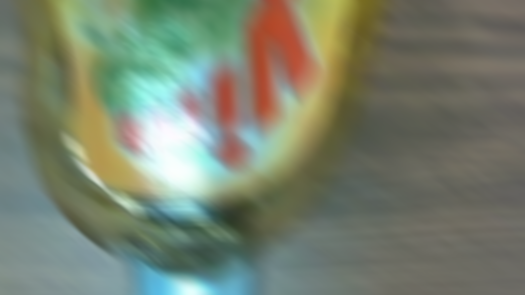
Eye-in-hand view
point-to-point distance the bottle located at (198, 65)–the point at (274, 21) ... 12 mm
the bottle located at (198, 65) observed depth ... 80 mm
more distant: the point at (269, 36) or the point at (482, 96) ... the point at (482, 96)
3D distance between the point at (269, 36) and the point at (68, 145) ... 37 mm
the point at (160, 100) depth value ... 82 mm
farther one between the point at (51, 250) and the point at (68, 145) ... the point at (51, 250)
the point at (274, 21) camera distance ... 80 mm
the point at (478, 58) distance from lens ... 136 mm
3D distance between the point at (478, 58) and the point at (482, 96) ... 10 mm
